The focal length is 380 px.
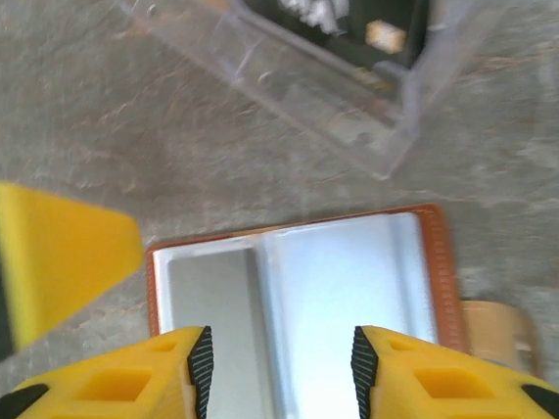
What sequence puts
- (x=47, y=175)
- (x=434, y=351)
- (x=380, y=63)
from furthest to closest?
(x=47, y=175) > (x=380, y=63) > (x=434, y=351)

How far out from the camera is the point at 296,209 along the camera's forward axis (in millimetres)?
187

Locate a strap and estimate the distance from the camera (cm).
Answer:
(497,330), 14.7 cm

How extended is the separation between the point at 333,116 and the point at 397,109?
30mm

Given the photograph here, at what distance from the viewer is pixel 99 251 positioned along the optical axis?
97 mm

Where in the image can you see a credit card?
(218, 335)

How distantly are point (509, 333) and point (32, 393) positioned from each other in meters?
0.155

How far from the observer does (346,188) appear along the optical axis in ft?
0.582

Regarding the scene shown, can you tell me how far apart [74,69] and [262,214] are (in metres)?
0.182

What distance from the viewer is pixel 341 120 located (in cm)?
17.9

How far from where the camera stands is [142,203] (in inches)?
9.05

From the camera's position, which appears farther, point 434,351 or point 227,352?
point 227,352

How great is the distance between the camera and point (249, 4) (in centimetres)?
16.0

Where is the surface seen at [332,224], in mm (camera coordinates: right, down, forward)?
(24, 7, 172)

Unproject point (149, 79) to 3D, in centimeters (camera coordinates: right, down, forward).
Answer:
(-8.0, -8.0, 23.3)

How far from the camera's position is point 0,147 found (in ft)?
0.971

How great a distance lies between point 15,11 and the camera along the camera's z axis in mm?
299

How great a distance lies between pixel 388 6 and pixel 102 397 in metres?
0.123
